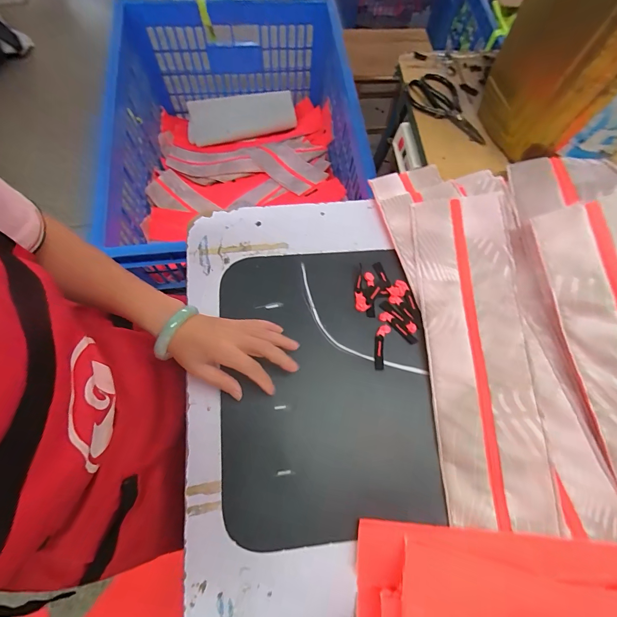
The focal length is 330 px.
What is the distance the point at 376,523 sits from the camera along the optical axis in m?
0.389

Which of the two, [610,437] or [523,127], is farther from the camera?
[523,127]

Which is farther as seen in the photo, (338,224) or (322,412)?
(338,224)

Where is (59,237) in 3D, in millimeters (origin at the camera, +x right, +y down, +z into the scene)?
(-277, -79, 368)

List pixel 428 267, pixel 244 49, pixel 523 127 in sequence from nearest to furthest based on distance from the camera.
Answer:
pixel 428 267, pixel 523 127, pixel 244 49

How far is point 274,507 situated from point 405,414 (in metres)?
0.200

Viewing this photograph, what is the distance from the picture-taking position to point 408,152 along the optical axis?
1.985ft

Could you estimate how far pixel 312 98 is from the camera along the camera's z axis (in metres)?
1.135

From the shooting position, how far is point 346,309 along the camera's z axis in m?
0.484

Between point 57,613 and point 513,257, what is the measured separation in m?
1.308

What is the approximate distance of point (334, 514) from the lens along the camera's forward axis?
0.398 meters

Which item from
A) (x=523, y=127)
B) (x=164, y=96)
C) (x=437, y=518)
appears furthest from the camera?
(x=164, y=96)

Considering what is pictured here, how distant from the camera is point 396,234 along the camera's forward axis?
0.508 metres

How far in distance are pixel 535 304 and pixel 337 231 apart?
29.6 centimetres

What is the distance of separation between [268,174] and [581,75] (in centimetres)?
83.6

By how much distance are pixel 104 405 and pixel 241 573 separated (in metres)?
0.245

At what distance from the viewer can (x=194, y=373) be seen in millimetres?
391

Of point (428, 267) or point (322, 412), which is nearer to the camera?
point (322, 412)

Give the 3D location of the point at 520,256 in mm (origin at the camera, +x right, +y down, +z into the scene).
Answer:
(303, -74, 474)

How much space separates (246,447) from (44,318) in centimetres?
26.1

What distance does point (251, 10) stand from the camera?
1004 mm

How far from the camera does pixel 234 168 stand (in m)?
1.115

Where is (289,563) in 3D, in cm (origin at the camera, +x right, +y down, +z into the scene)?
(-2.2, 29.0, 37.9)
